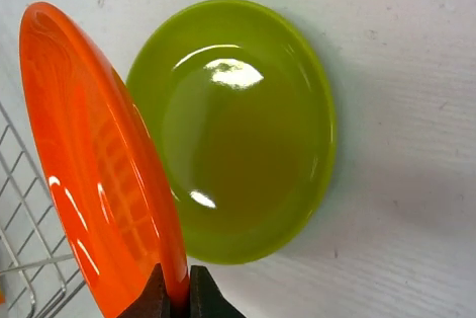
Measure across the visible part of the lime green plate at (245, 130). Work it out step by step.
Actual size ≈ 14.0 cm
Opposite edges: (198, 3), (286, 243)
Size in pixels = √((286 − 198)² + (243 − 3)²) = 256 px
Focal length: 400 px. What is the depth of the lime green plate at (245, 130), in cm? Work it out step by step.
Distance from the camera = focal length × actual size / size in pixels = 400 × 14.0 / 256 = 21.9 cm
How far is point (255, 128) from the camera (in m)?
0.222
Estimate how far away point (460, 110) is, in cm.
16.9
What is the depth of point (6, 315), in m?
0.253
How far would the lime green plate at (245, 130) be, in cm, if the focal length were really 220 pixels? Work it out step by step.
Distance from the camera = focal length × actual size / size in pixels = 220 × 14.0 / 256 = 12.0 cm
